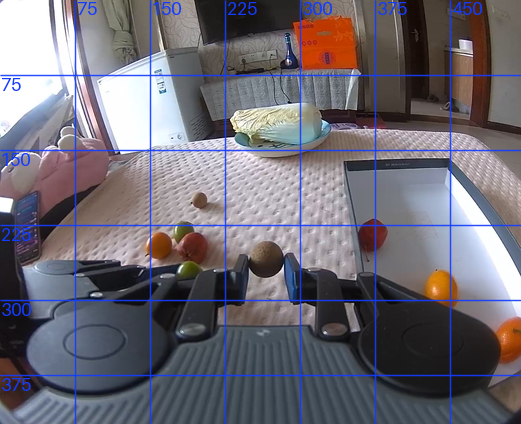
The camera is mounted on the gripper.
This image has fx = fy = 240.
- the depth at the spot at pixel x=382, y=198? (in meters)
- 0.293 metres
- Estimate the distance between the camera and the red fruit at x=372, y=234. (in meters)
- 0.218 metres
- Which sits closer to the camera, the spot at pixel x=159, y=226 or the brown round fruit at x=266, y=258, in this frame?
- The brown round fruit at x=266, y=258
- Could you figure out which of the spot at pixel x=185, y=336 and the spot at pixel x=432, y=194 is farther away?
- The spot at pixel x=432, y=194
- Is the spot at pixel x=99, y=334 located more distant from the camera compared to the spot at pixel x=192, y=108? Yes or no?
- No
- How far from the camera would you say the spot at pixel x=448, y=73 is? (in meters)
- 2.220 metres
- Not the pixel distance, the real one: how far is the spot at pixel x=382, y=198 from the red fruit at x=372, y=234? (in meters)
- 0.097 metres
